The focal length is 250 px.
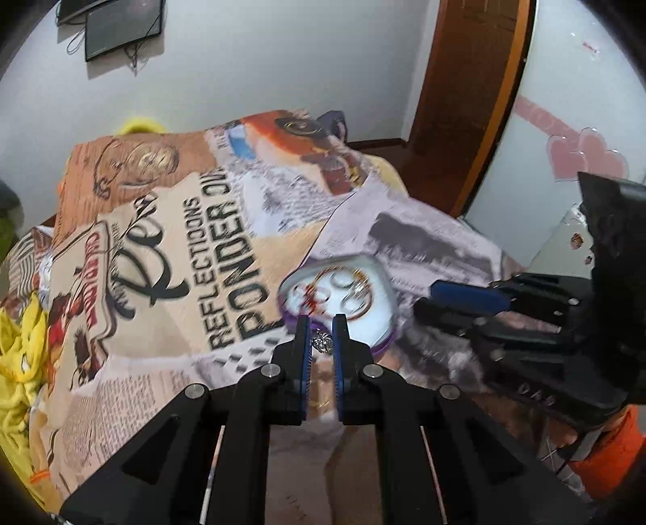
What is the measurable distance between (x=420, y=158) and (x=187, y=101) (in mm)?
1866

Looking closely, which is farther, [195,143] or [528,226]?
[528,226]

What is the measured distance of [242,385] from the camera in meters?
0.070

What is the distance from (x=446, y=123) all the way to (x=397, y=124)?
47.9 cm

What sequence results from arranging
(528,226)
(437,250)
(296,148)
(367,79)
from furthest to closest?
(367,79)
(528,226)
(296,148)
(437,250)

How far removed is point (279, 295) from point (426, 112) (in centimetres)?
214.9

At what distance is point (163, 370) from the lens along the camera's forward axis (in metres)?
0.150

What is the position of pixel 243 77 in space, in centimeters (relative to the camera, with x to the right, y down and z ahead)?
(-43.4, -98.4, 101.9)

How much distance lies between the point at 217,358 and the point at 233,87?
54.44 inches

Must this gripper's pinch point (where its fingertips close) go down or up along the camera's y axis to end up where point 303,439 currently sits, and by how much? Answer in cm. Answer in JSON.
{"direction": "down", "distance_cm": 8.8}

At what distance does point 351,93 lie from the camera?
144.9 centimetres

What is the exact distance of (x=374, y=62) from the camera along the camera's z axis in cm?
131.8

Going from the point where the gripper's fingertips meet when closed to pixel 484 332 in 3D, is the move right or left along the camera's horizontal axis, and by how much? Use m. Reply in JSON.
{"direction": "right", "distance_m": 0.083}

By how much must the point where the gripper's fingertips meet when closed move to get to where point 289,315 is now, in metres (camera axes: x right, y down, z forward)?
(-0.027, 0.008, 0.060)

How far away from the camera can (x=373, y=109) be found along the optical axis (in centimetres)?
165.7

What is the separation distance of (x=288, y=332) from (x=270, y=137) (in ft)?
1.848

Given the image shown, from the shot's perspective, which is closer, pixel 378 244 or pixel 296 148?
pixel 378 244

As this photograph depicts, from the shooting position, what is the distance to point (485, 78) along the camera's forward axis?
3.584 ft

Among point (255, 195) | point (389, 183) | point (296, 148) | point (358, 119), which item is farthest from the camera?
point (358, 119)

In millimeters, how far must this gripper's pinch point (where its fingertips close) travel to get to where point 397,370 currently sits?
99

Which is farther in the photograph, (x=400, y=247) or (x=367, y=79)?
(x=367, y=79)

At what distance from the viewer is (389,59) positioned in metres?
1.343

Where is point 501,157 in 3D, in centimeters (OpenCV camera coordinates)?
(83.9, -48.5, 87.5)

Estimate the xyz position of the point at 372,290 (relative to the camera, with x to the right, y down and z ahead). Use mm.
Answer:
(43, 27, 216)

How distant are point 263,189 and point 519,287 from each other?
1.059 ft

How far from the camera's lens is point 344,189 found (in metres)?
0.407

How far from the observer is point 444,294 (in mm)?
162
